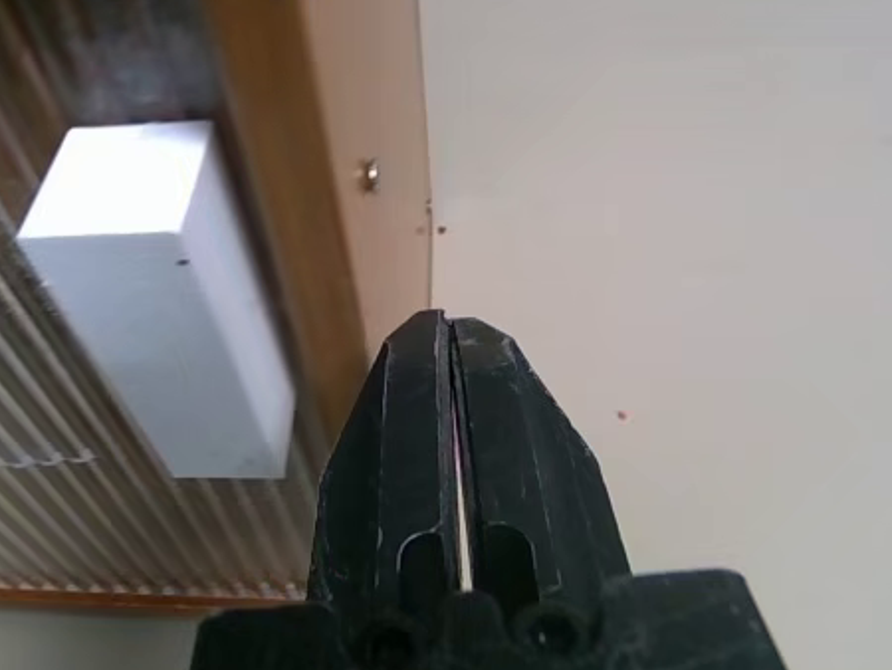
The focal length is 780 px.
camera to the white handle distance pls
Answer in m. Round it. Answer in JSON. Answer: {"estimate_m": 0.08}
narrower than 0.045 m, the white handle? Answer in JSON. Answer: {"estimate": true}
